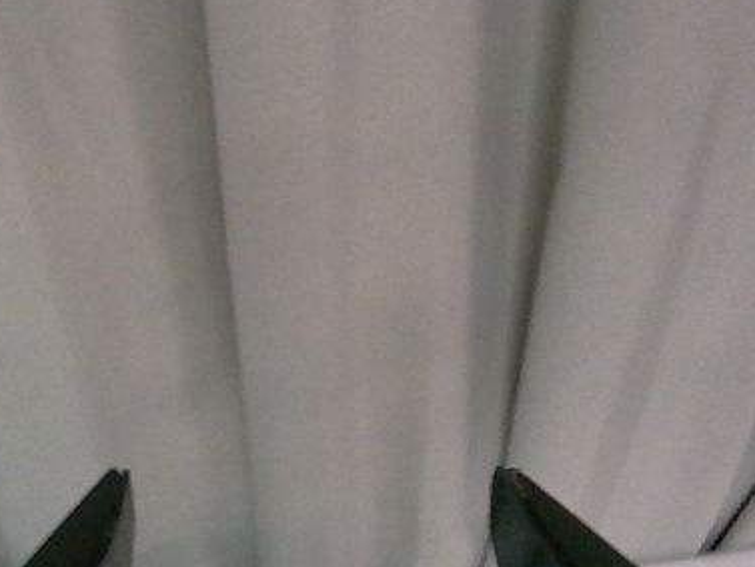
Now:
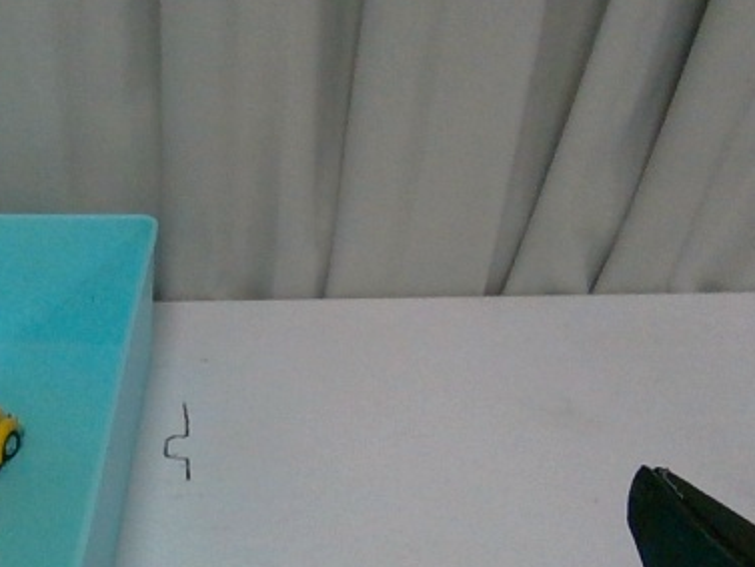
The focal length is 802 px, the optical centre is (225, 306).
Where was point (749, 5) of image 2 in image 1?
out of view
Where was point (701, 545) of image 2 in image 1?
on the gripper
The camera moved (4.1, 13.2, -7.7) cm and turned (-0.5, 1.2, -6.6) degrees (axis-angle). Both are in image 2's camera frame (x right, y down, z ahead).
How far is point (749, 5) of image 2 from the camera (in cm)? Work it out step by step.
Same point in image 1: out of view, so can't triangulate
Depth by eye ≈ 49.1 cm
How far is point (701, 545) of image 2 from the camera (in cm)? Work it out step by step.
Same point in image 1: it moves with the camera, so can't triangulate
Depth by eye ≈ 8.6 cm
